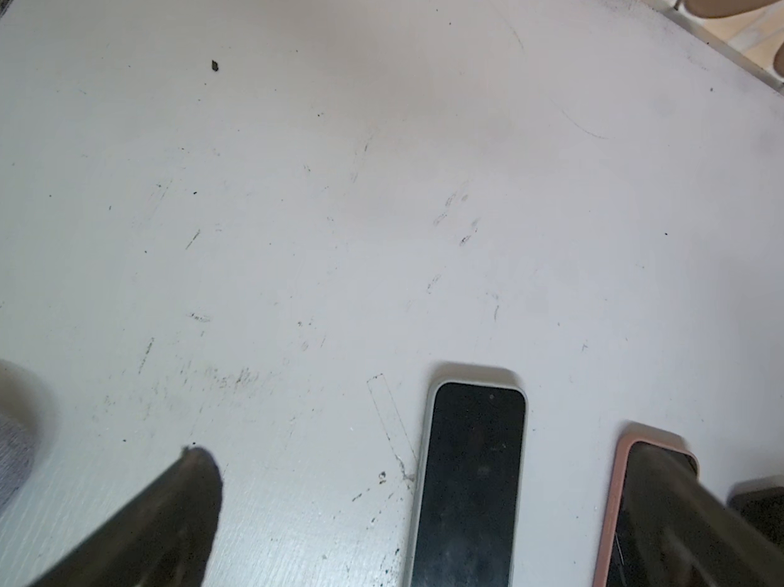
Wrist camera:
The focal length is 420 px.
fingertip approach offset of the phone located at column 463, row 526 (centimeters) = 11
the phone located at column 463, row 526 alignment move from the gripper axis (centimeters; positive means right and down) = (3, 20)
